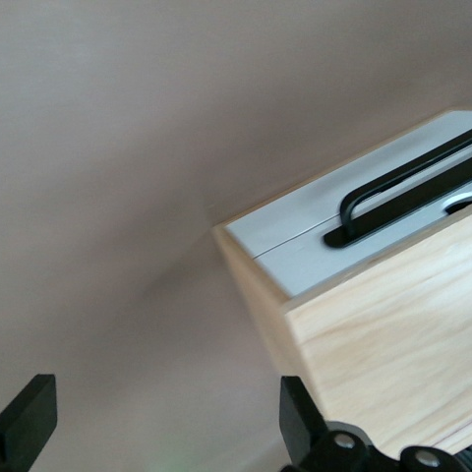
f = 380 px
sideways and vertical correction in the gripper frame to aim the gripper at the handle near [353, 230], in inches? Shift 5.7 inches to the right and 2.2 inches up.
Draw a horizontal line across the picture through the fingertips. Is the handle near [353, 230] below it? No.
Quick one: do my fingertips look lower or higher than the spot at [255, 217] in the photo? The fingertips are lower in the photo.
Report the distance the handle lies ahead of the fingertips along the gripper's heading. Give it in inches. About 6.4 inches, forward only.
